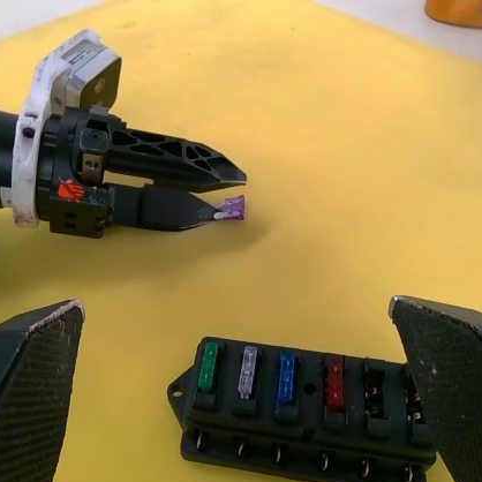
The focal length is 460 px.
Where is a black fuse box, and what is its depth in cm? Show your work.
Position in the image: (321, 418)
Opposite edges: (292, 477), (313, 352)
Size in pixels = sqrt((313 - 292)^2 + (477 - 352)^2) = 127 px
Physical size: about 4.8 cm
Depth = focal length * physical size / size in pixels = 460 * 4.8 / 127 = 17.4 cm
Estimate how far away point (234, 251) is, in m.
0.252
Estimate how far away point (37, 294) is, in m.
0.235
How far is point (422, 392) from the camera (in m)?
0.094
